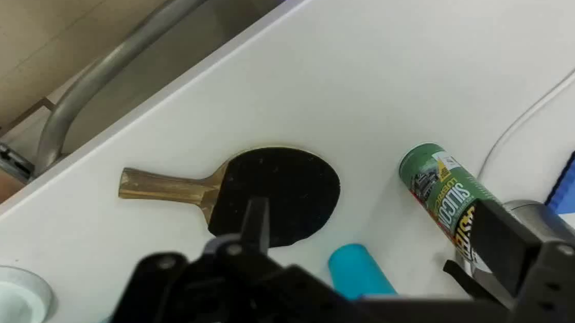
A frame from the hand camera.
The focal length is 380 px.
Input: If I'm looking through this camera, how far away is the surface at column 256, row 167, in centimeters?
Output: 42.6
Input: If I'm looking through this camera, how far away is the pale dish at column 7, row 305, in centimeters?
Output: 43.8
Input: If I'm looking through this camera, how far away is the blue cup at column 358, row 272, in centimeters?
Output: 50.5
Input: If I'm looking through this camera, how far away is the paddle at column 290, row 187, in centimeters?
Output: 45.3
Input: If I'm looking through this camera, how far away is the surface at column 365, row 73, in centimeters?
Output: 40.3
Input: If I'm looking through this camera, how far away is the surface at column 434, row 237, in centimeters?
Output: 58.7
